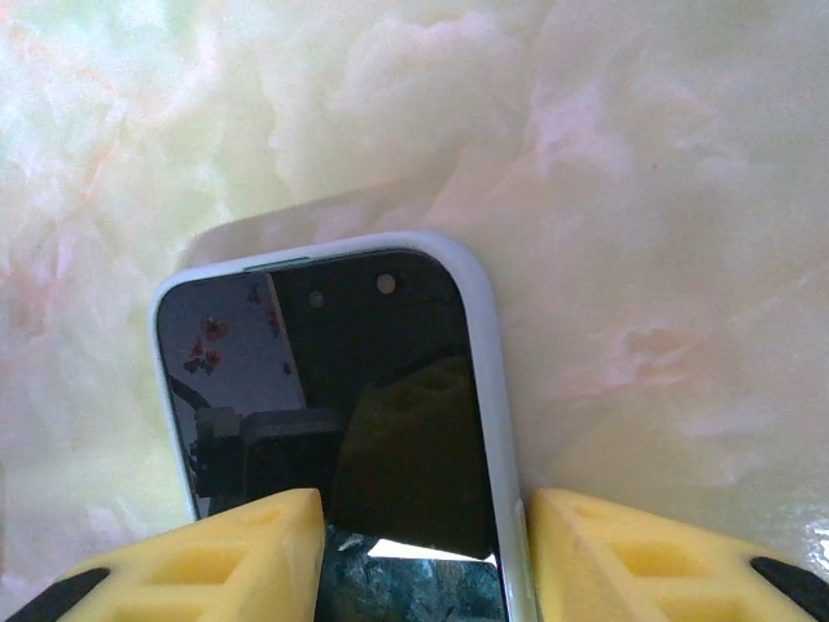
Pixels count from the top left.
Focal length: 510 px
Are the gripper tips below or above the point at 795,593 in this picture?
above
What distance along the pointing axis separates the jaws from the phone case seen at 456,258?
6 mm
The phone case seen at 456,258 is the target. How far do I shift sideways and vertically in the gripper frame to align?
4 mm to the right / 47 mm up
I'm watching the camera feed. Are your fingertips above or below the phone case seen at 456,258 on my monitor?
below
